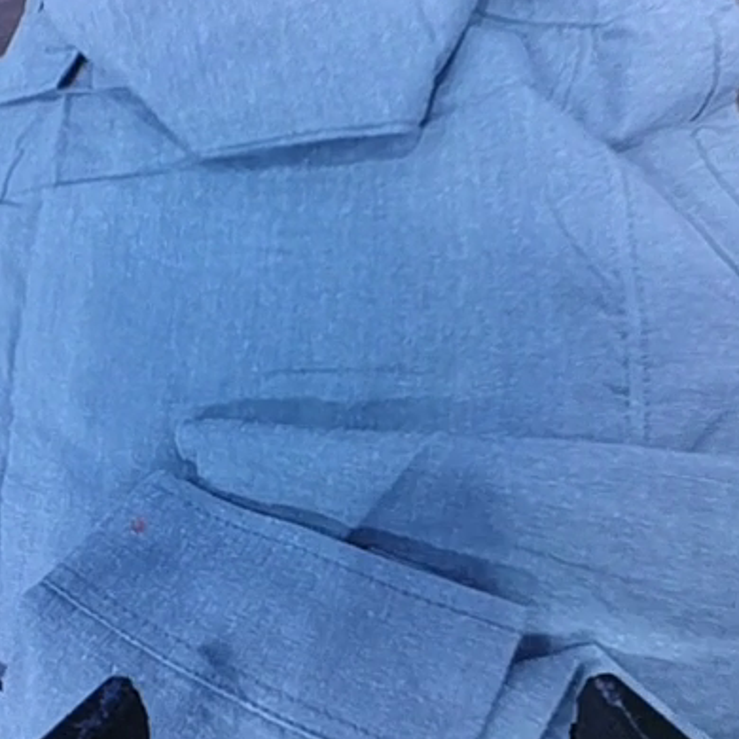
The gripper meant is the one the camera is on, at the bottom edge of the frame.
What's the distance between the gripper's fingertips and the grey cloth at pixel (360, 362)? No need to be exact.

11 cm.

